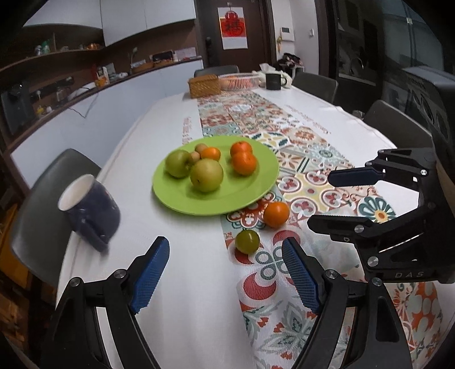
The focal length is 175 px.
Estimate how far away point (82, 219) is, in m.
0.166
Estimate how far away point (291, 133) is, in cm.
40.2
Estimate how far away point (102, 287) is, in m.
0.062
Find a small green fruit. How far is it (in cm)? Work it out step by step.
Position in the image: (246, 241)
Endpoints: (238, 251), (256, 232)
Size in pixels = √((256 − 238)² + (251 − 232)²) = 26 px
Physical size ≈ 3.0 cm
Depth = focal length × physical size ÷ size in pixels = 175 × 3.0 ÷ 26 = 20.2 cm
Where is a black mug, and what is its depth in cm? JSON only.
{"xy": [273, 81], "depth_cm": 76.6}
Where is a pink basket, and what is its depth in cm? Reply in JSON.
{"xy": [239, 81], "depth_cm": 79.7}
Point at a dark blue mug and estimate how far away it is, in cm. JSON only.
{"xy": [91, 213], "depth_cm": 18.9}
